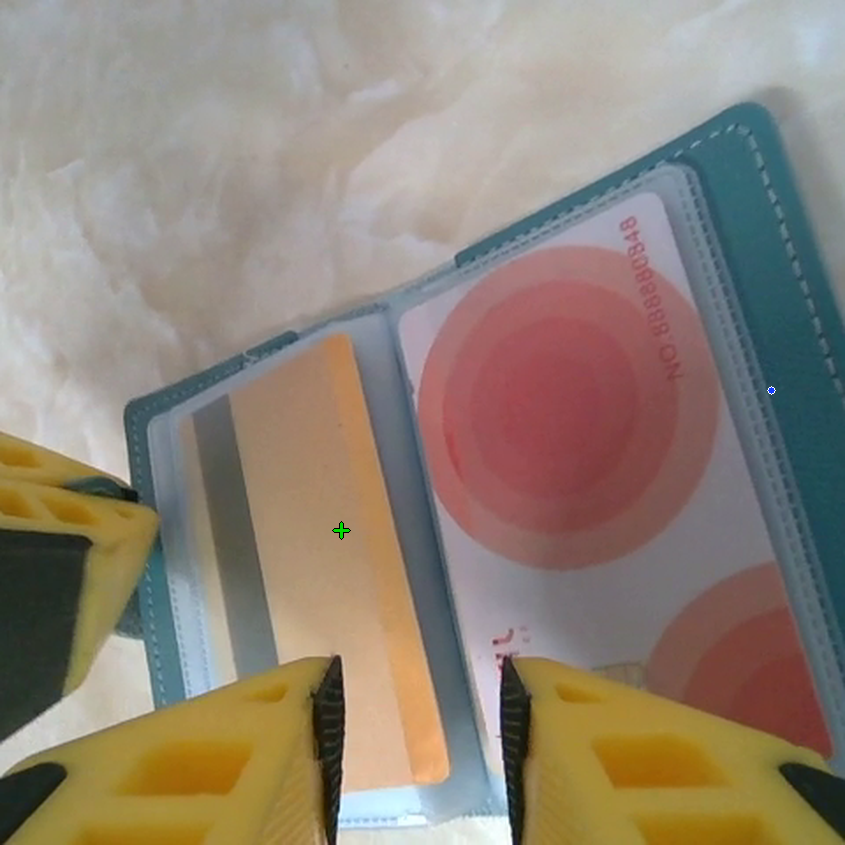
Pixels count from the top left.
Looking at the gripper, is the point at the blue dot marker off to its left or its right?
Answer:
right
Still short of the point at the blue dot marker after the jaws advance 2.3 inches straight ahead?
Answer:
No
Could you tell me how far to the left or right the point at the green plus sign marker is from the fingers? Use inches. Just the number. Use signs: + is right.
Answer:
-0.6
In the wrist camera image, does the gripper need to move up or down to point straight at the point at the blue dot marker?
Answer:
up
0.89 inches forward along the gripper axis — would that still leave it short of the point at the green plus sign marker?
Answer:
Yes
